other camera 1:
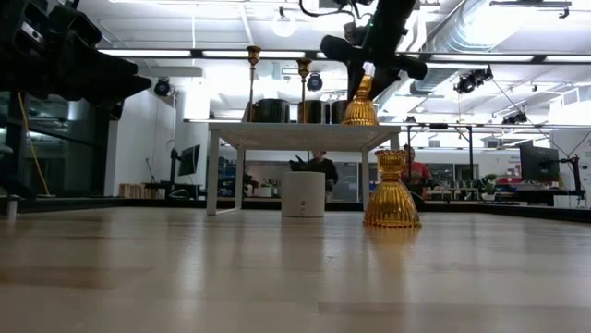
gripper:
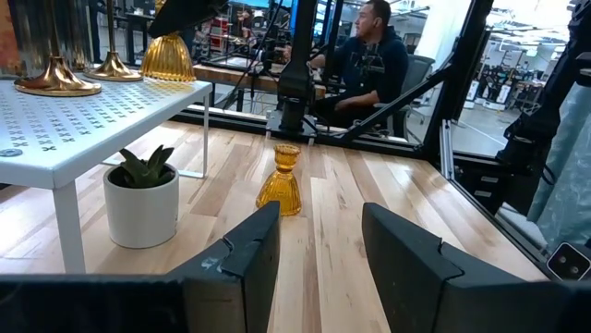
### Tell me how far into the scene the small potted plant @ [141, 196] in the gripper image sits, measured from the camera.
It's about 31.1 cm away.

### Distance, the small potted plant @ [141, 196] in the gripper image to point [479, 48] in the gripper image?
Roughly 81.3 cm.

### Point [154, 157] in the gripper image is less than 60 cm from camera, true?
yes

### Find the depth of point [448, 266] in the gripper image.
Around 6.2 cm.

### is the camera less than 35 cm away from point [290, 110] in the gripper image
no

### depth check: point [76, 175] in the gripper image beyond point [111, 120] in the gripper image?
no

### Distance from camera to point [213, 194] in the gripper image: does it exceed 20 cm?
yes

